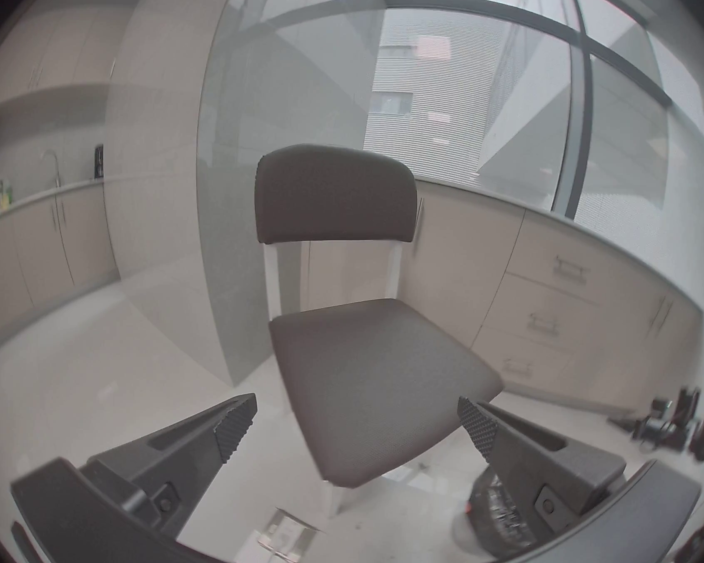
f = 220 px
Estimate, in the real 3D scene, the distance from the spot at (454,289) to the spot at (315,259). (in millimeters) 577 millimeters.
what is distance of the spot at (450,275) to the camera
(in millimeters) 728 millimeters.
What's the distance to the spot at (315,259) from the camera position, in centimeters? 92.5 centimeters.
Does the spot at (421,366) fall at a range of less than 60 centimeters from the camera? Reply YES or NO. YES.
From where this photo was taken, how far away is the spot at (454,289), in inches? 29.1 inches.
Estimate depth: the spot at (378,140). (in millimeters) 1151 millimeters.
